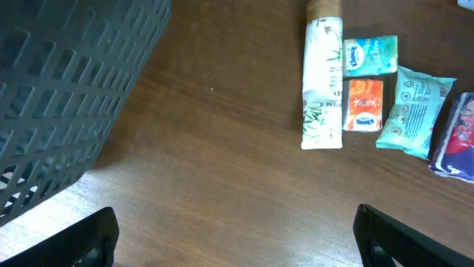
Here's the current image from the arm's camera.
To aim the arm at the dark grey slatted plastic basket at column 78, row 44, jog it 13.3 centimeters left and 5.2 centimeters up.
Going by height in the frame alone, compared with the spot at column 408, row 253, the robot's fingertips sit higher.
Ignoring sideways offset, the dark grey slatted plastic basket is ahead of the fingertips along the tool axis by 14.0 centimeters.
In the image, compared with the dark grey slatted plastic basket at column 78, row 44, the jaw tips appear lower.
